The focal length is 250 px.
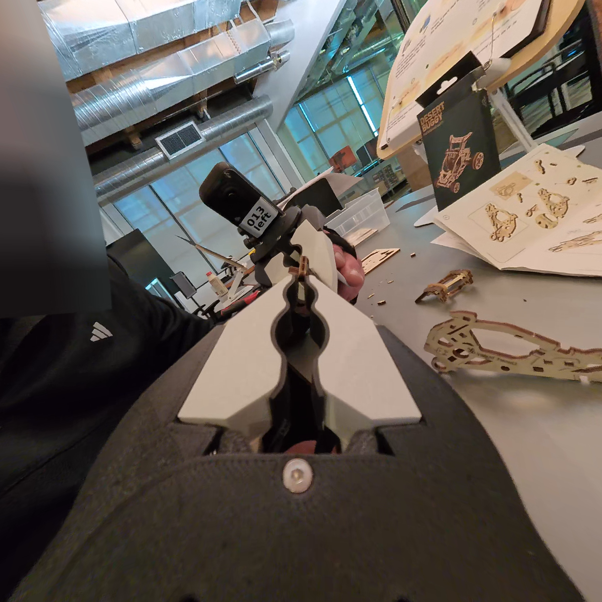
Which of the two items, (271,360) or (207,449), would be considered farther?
(271,360)

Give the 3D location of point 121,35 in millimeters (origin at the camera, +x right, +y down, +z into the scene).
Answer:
(-1496, -2215, 2105)

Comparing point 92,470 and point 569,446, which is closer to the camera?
point 92,470

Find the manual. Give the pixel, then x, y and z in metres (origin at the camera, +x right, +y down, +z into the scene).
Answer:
(534, 224), at (0.240, -0.078, 0.259)

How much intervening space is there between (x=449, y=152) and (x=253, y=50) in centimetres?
407.6

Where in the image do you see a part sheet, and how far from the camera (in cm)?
(379, 259), 48.8 cm

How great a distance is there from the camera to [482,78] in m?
0.329

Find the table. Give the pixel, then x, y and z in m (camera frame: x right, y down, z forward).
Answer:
(539,451), at (0.116, 0.073, 0.122)

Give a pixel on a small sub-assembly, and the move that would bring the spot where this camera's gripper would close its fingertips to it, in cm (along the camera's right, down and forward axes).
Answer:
(444,286), offset (14.3, 0.0, 9.9)

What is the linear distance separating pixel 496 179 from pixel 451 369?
244 millimetres

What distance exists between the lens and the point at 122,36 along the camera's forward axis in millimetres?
2118

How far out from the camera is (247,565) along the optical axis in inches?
1.54

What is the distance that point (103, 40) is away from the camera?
2058mm

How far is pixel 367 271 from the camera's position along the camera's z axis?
0.471 meters

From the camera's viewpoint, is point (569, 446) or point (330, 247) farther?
point (330, 247)

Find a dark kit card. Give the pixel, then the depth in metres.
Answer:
[459, 153], 0.366 metres

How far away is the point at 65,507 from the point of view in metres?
0.198

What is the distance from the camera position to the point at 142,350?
0.336 meters

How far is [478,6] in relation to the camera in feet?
1.208

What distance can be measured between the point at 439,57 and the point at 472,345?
1.738ft

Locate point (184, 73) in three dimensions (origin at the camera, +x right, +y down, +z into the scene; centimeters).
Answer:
(-130.4, -255.3, 283.4)

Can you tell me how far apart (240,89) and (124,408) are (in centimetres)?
580.3
